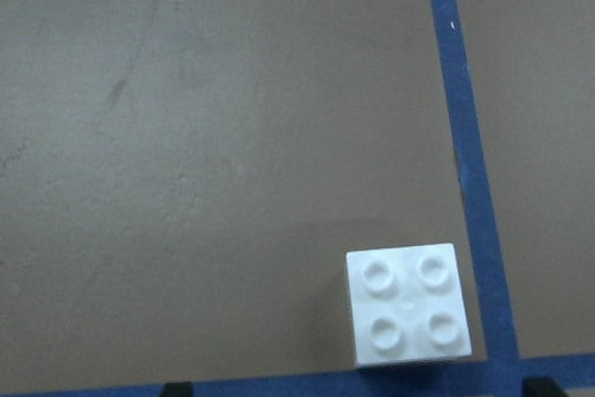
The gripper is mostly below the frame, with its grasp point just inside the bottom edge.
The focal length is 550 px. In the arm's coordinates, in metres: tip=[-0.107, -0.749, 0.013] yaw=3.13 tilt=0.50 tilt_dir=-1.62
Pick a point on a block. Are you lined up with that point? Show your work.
Block: at (404, 290)
Where the gripper would land: (352, 396)
Offset right in the picture ≈ 0.015 m
Offset up in the picture ≈ 0.027 m
Picture right, in the arm's axes = (cos(yaw), sin(yaw)) = (cos(3.13), sin(3.13)) = (-1.000, 0.012)
Picture up, in the arm's axes = (-sin(yaw), cos(yaw)) = (-0.012, -1.000)
Move = offset right × picture right + offset up × picture up = 0.015 × (-1.000, 0.012) + 0.027 × (-0.012, -1.000) = (-0.015, -0.027) m
New position = tip + move = (-0.107, -0.749) + (-0.015, -0.027) = (-0.122, -0.776) m
Distance to move = √((-0.015)² + (-0.027)²) = 0.031 m
Lined up (within 0.02 m)? 0.031 ≥ 0.02, so no
